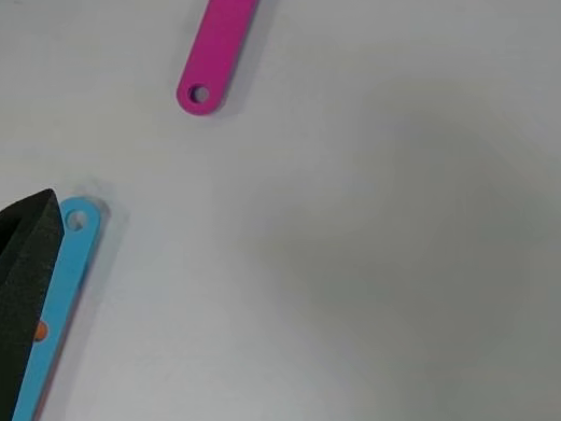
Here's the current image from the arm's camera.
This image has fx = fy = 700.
Operator: Is the surface at (85, 307) nearer than 65 cm to the camera or not?
A. No
B. Yes
Robot: B.
Operator: How far back from the lens is the surface at (85, 215)?
A. 54.0 cm
B. 93.4 cm
C. 31.2 cm
Robot: C.
Operator: how far away is the surface at (384, 221) from the camera in this shot
A. 129.7 cm
B. 50.6 cm
C. 81.0 cm
D. 31.6 cm
Robot: D.
Operator: Camera-to-surface at (474, 246) range?
A. 31.3 cm
B. 17.4 cm
C. 9.6 cm
D. 5.3 cm
Robot: A.
